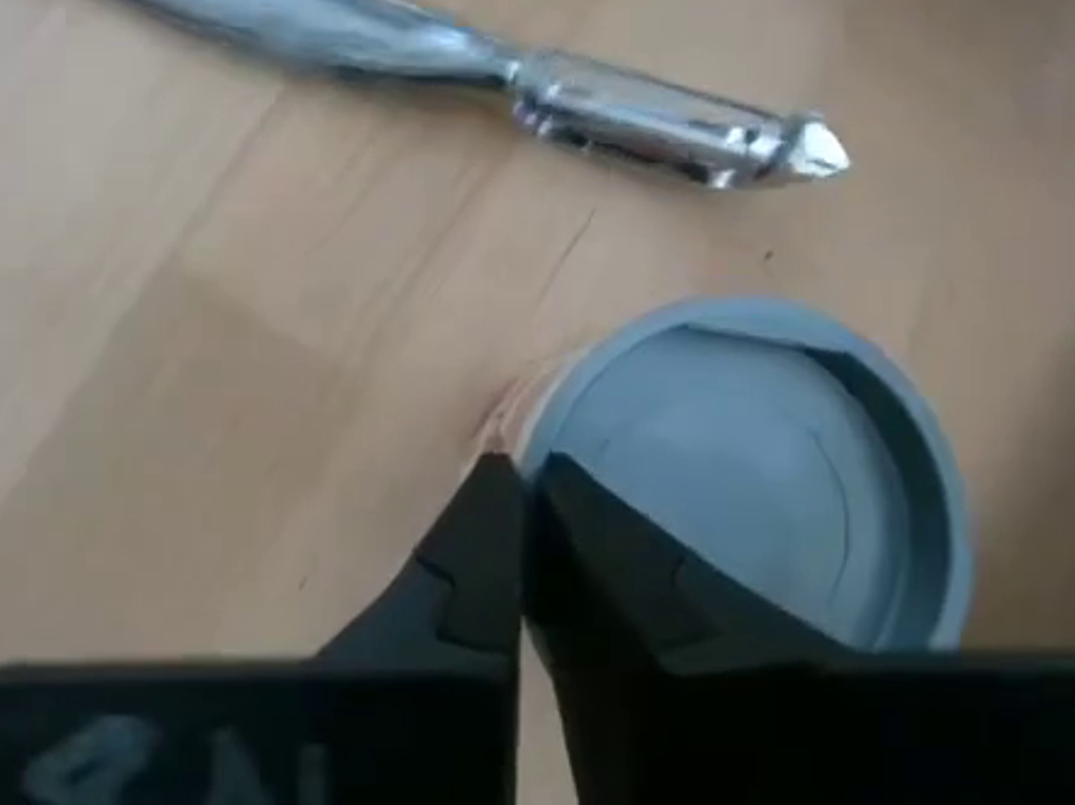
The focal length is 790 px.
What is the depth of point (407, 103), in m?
0.163
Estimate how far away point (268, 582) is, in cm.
15.2
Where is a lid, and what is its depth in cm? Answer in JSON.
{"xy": [750, 424], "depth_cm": 11.5}
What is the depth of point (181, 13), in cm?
15.4
